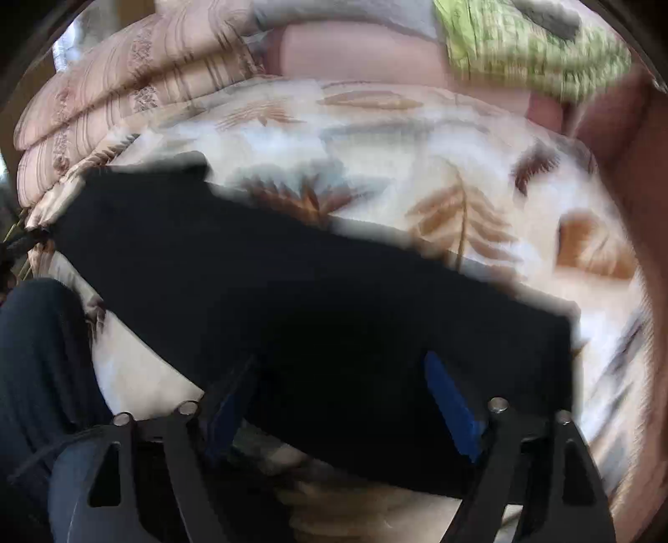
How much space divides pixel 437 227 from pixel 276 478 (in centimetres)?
17.2

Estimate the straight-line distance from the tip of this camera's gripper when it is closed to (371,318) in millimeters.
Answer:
26

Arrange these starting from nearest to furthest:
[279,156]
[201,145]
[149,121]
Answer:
[279,156] < [201,145] < [149,121]

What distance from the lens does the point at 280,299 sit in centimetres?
13.8

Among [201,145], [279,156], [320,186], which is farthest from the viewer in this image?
[201,145]

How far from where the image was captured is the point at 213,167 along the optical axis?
236 millimetres

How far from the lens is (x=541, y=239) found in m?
0.168

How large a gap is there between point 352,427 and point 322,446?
0.017 metres

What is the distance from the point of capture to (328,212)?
189 millimetres

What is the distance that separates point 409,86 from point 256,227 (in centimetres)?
53.5

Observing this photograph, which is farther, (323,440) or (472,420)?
(323,440)

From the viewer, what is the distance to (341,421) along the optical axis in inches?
4.25

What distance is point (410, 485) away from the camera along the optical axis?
0.299 ft

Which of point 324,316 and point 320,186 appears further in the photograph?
point 320,186

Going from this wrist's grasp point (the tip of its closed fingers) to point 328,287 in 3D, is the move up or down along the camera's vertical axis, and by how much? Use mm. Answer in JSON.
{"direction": "up", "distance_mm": 37}

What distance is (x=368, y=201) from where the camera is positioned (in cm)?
19.1

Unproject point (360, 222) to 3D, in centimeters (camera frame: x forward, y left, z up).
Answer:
(17.6, -1.4, 4.6)

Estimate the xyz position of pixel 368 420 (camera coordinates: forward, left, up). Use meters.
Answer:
(0.107, -0.013, -0.061)

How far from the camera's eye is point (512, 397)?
0.102 m

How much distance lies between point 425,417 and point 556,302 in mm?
126

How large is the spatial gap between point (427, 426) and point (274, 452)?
7.7cm

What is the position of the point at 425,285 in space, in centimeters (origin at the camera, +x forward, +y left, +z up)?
(13.7, -4.7, 0.1)

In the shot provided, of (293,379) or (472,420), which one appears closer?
(472,420)

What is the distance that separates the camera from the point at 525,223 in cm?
17.7

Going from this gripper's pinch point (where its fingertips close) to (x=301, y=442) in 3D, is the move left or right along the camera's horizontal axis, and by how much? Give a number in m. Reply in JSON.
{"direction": "left", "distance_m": 0.020}

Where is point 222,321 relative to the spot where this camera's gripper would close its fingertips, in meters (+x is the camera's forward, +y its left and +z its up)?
(0.004, 0.067, 0.018)

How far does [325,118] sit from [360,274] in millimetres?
270
